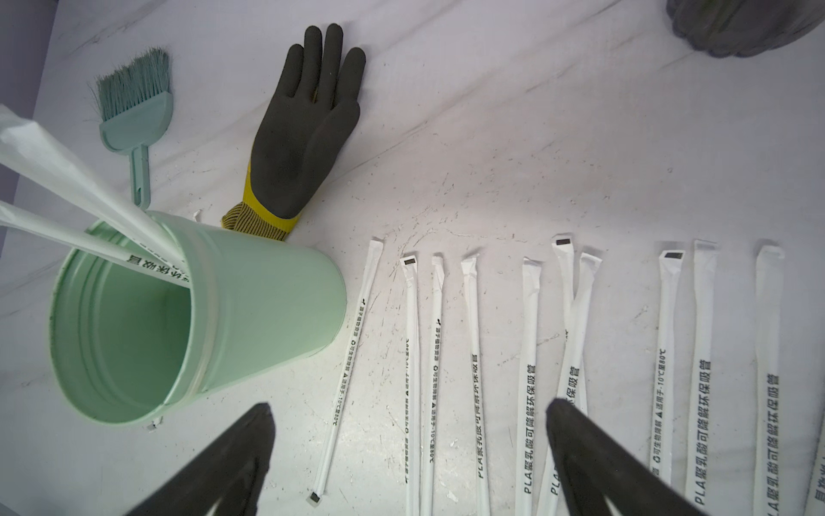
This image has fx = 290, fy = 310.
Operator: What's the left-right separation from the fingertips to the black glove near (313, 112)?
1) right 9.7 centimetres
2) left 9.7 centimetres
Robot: 2
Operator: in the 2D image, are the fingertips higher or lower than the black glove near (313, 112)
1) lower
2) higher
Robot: 1
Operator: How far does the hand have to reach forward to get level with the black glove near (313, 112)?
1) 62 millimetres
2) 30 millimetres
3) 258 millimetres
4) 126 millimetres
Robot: 3
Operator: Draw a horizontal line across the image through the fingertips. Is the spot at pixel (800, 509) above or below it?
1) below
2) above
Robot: 1
